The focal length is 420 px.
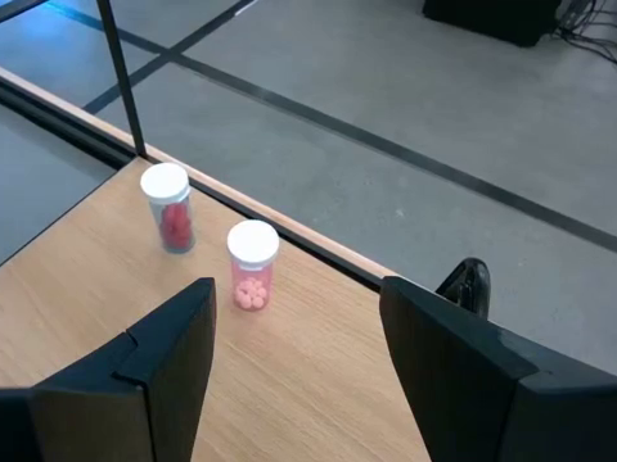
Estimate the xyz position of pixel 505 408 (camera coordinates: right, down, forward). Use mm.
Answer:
(30, 27, 66)

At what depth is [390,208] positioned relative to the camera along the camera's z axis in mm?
1497

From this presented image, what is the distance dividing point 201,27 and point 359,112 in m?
0.97

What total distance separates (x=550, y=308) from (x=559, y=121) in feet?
3.14

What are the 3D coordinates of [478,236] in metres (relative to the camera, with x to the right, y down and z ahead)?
(0.568, 0.020, 1.465)

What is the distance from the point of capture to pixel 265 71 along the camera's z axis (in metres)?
1.90

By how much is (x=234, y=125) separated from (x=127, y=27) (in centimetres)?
92.9

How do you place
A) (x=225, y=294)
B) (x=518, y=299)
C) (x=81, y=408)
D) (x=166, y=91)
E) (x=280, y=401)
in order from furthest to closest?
1. (x=166, y=91)
2. (x=518, y=299)
3. (x=225, y=294)
4. (x=280, y=401)
5. (x=81, y=408)

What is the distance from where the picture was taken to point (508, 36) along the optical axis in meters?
2.21

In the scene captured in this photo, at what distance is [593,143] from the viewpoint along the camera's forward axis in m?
1.82

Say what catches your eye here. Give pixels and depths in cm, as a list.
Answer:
- pink-bodied bottle (251, 262): 20.3 cm
- red-bodied bottle (169, 209): 22.9 cm

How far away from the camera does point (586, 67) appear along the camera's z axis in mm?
2162

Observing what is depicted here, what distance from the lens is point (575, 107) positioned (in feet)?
6.42

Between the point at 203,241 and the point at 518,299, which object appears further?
the point at 518,299

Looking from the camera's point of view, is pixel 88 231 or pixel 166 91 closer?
pixel 88 231

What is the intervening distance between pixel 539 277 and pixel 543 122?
0.81 metres

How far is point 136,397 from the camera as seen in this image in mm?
53

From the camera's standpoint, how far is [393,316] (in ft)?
0.34
